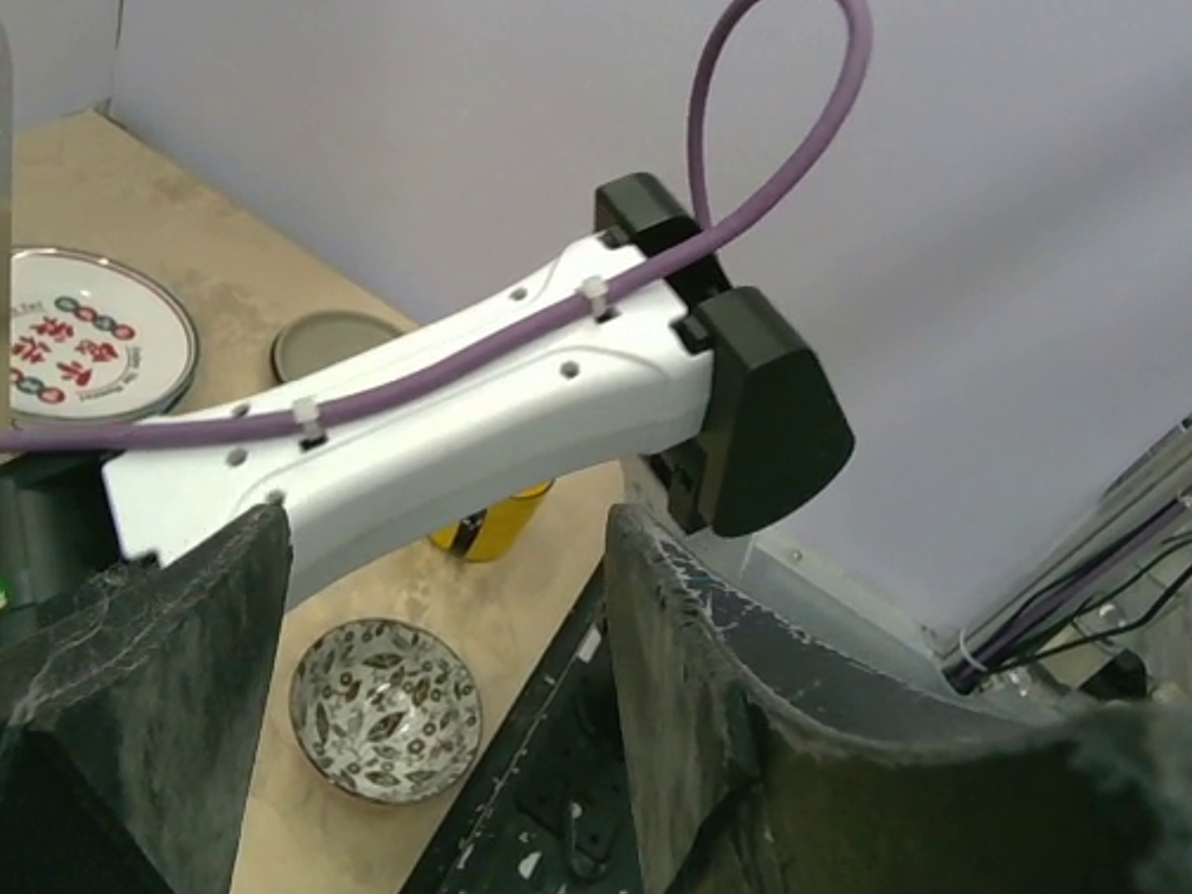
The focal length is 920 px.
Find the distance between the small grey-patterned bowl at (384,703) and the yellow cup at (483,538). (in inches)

roughly 5.7 in

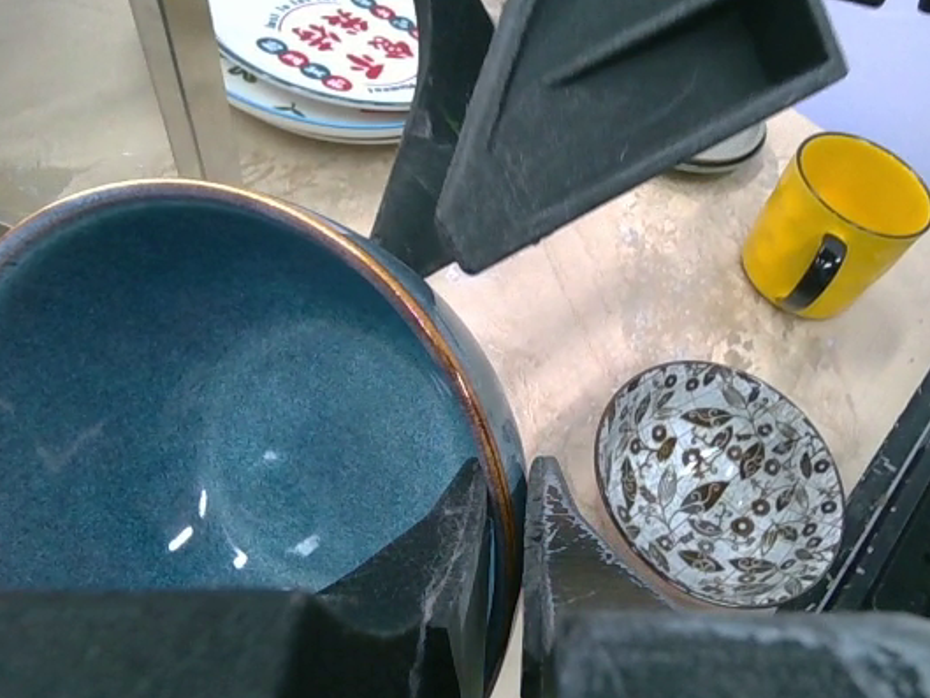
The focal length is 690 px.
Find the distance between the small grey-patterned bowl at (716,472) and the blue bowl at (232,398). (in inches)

roughly 9.8 in

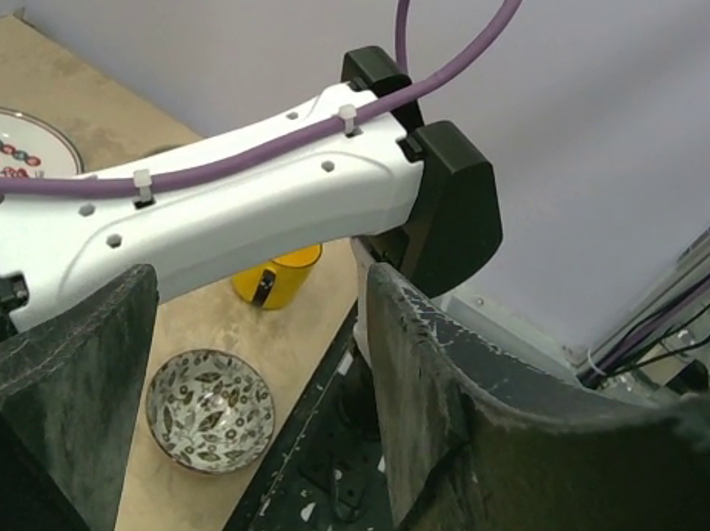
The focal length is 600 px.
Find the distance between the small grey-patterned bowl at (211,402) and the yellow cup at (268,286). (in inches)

roughly 5.1 in

